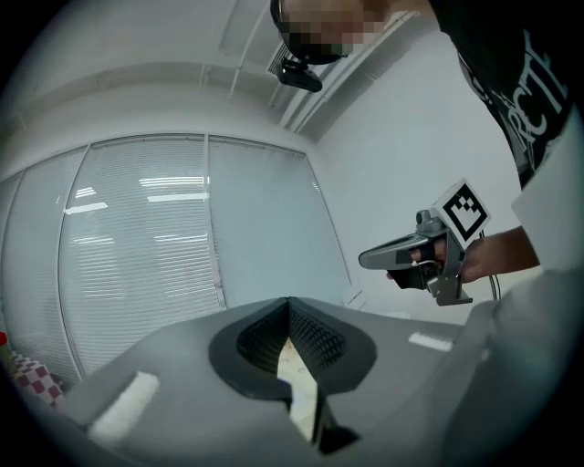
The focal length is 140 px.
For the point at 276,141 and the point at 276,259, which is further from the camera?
the point at 276,141

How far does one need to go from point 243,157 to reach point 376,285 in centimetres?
170.5

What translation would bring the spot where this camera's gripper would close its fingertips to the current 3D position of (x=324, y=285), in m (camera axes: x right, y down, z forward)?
(0.267, 0.381, 0.979)

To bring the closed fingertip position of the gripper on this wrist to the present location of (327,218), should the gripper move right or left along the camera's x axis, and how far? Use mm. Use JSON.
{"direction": "right", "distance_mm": 360}

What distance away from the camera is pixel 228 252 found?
79.7 centimetres

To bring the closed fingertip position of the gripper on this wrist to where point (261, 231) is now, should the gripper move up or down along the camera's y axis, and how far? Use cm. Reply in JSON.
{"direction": "up", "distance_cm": 6.7}

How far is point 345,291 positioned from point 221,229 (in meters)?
1.096

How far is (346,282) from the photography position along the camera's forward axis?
123.3 cm

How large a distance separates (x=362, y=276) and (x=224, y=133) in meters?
1.902

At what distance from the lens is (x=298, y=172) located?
139.5 centimetres

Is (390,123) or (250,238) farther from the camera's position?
(390,123)

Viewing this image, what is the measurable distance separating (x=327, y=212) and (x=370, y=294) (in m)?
0.938

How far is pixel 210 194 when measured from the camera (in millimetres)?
844

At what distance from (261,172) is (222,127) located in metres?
0.640

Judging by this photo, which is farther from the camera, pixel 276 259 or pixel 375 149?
pixel 375 149

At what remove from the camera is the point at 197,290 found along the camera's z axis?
2.077 feet

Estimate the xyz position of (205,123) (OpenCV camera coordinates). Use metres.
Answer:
(-0.799, -1.027, 0.961)

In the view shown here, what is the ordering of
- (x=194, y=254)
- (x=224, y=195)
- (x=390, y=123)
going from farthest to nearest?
1. (x=390, y=123)
2. (x=224, y=195)
3. (x=194, y=254)

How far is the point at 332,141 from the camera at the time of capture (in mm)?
1599

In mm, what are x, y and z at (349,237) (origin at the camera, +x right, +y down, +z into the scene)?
(615, 48, 1402)

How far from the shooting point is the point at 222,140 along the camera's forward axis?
1019 millimetres

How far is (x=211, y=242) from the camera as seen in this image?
754 millimetres

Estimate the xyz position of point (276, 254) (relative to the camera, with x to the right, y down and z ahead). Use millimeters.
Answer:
(-108, 155, 958)

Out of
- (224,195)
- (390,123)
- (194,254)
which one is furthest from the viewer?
(390,123)

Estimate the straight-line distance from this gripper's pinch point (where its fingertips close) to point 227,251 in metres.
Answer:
0.794

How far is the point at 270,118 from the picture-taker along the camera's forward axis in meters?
1.495

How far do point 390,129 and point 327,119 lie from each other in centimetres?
101.3
